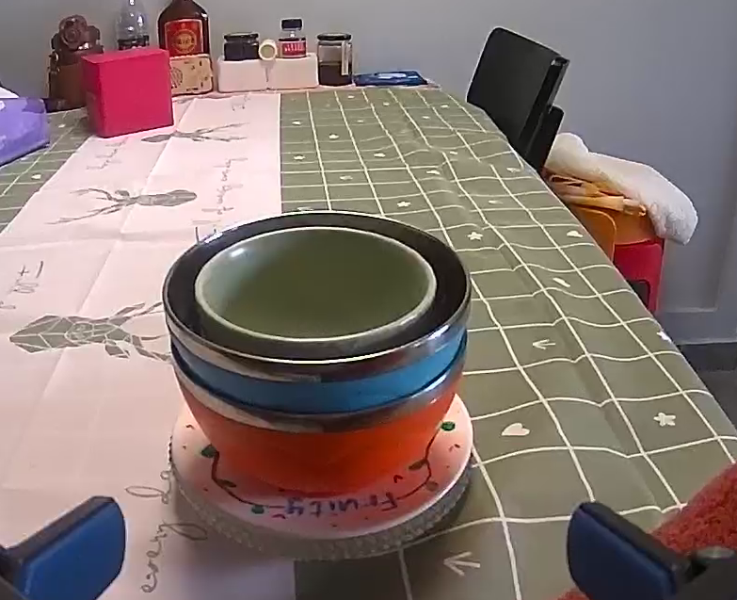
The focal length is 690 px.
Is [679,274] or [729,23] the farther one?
[679,274]

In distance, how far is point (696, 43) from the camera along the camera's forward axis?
4.642 feet

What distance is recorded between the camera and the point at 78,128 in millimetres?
1070

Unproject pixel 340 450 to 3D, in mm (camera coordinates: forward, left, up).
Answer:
(270, 11, -58)

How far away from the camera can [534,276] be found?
0.562 metres

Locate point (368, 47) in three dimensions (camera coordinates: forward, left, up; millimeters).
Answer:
(1366, -2, 510)

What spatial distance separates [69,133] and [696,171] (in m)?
1.367

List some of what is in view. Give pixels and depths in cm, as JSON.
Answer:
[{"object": "round white plate", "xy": [317, 509], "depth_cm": 30.6}, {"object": "table", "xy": [547, 288], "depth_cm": 54.9}, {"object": "small green bowl", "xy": [312, 293], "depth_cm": 32.6}, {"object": "orange bowl", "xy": [322, 443], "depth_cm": 26.5}, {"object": "blue bowl", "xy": [317, 386], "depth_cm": 25.1}]

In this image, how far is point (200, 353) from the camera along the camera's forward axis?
0.258 meters

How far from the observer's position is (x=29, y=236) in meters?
0.650

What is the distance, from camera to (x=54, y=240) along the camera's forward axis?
64.3cm

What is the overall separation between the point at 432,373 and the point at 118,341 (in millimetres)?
285

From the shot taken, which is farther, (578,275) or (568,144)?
(568,144)

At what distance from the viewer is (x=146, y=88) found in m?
1.002

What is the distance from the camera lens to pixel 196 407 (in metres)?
0.284

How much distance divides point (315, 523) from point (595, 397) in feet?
0.674

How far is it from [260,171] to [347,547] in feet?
1.942
